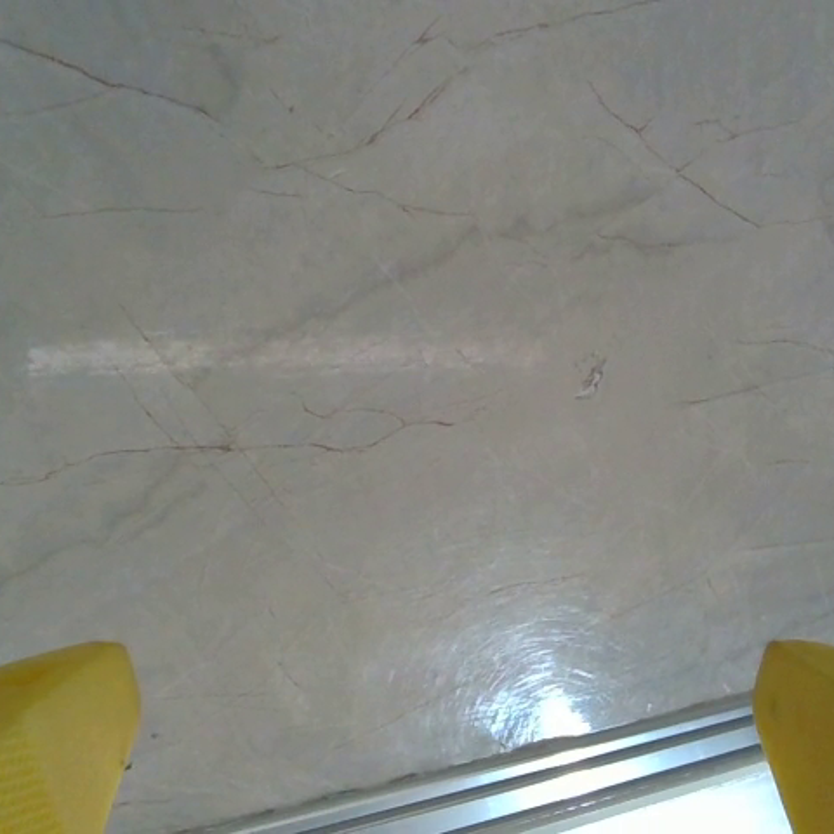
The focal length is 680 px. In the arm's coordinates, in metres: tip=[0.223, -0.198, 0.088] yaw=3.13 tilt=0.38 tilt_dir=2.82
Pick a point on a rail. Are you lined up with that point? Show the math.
Rail: at (589, 765)
Where the gripper would land: (323, 413)
Offset right in the image ≈ 0.095 m
Offset up in the image ≈ -0.203 m
Image right, in the arm's axes = (cos(yaw), sin(yaw)) = (cos(3.13), sin(3.13)) = (-1.000, 0.012)
Image up, in the arm's axes = (-sin(yaw), cos(yaw)) = (-0.012, -1.000)
Move = offset right · image right + offset up · image up = 0.095 · (-1.000, 0.012) + (-0.203) · (-0.012, -1.000) = (-0.093, 0.204) m
Goal = tip + move = (0.223, -0.198) + (-0.093, 0.204) = (0.130, 0.006) m
Length of the move = √((-0.093)² + 0.204²) = 0.224 m
Lined up (within 0.02 m)? 0.224 ≥ 0.02, so no
